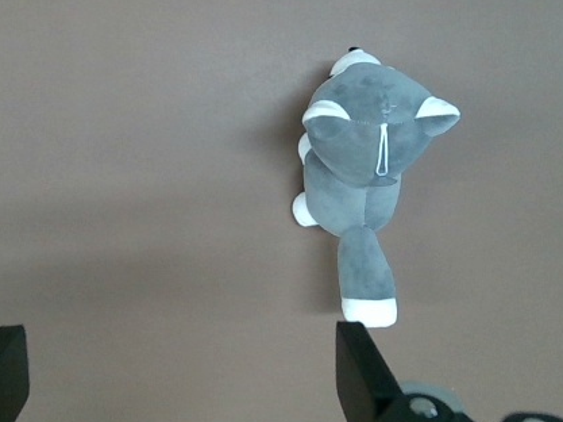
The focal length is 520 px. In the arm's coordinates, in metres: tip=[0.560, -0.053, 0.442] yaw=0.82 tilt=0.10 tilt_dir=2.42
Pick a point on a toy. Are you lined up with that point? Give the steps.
Toy: pixel (370, 118)
Spot straight below the gripper: (205, 185)
Gap right in the image ≈ 0.149 m
Gap up in the image ≈ 0.073 m
Image right, in the arm's axes = (cos(yaw), sin(yaw)) = (cos(0.82), sin(0.82)) = (0.682, 0.731)
Image up, in the arm's axes = (-sin(yaw), cos(yaw)) = (-0.731, 0.682)
Move = gap right · image right + gap up · image up = 0.149 · (0.682, 0.731) + 0.073 · (-0.731, 0.682) = (0.048, 0.159) m
New position = tip + move = (0.560, -0.053) + (0.048, 0.159) = (0.608, 0.106) m
Distance to move = √(0.048² + 0.159²) = 0.166 m
Lined up (within 0.02 m)? 0.166 ≥ 0.02, so no
